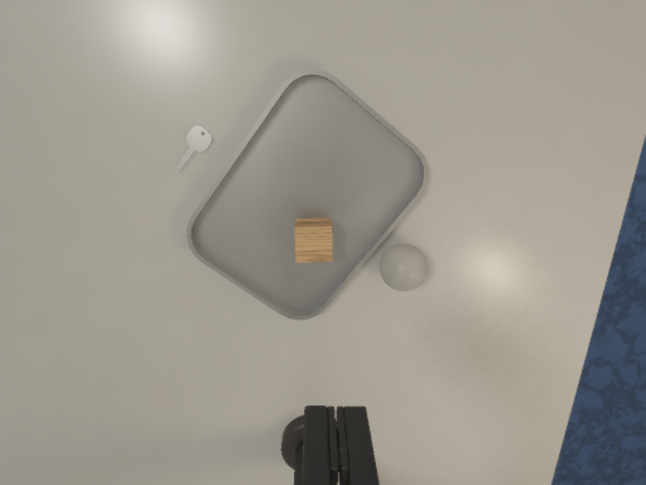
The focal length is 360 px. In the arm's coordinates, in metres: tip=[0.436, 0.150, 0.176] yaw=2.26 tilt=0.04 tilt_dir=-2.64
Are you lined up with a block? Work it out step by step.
Block: at (313, 240)
Going straight down, the gripper lands at: (319, 233)
Gap right in the picture ≈ -0.007 m
Gap up in the picture ≈ -0.008 m
Picture right, in the arm's axes = (cos(yaw), sin(yaw)) = (cos(2.26), sin(2.26)) = (-0.636, 0.772)
Picture up, in the arm's axes = (-sin(yaw), cos(yaw)) = (-0.772, -0.636)
Move = gap right · picture right + gap up · picture up = -0.007 · (-0.636, 0.772) + (-0.008) · (-0.772, -0.636) = (0.011, 0.000) m
New position = tip + move = (0.436, 0.150) + (0.011, 0.000) = (0.447, 0.150) m
Length of the move = √(0.011² + 0.000²) = 0.011 m
Lined up (within 0.02 m)? 0.011 < 0.02, so yes
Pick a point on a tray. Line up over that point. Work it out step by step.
Tray: at (307, 177)
Going straight down, the gripper lands at: (319, 233)
Gap right in the picture ≈ -0.014 m
Gap up in the picture ≈ 0.053 m
Picture right, in the arm's axes = (cos(yaw), sin(yaw)) = (cos(2.26), sin(2.26)) = (-0.636, 0.772)
Picture up, in the arm's axes = (-sin(yaw), cos(yaw)) = (-0.772, -0.636)
Move = gap right · picture right + gap up · picture up = -0.014 · (-0.636, 0.772) + 0.053 · (-0.772, -0.636) = (-0.032, -0.045) m
New position = tip + move = (0.436, 0.150) + (-0.032, -0.045) = (0.404, 0.105) m
Length of the move = √((-0.032)² + (-0.045)²) = 0.055 m
Lined up before moving (within 0.02 m)? 0.055 ≥ 0.02, so no
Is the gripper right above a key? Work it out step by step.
Key: at (196, 143)
Going straight down, the gripper lands at: (319, 233)
Gap right in the picture ≈ -0.135 m
Gap up in the picture ≈ 0.086 m
Picture right, in the arm's axes = (cos(yaw), sin(yaw)) = (cos(2.26), sin(2.26)) = (-0.636, 0.772)
Picture up, in the arm's axes = (-sin(yaw), cos(yaw)) = (-0.772, -0.636)
Move = gap right · picture right + gap up · picture up = -0.135 · (-0.636, 0.772) + 0.086 · (-0.772, -0.636) = (0.019, -0.159) m
New position = tip + move = (0.436, 0.150) + (0.019, -0.159) = (0.455, -0.009) m
Length of the move = √(0.019² + (-0.159)²) = 0.160 m
Lined up (within 0.02 m)? 0.160 ≥ 0.02, so no
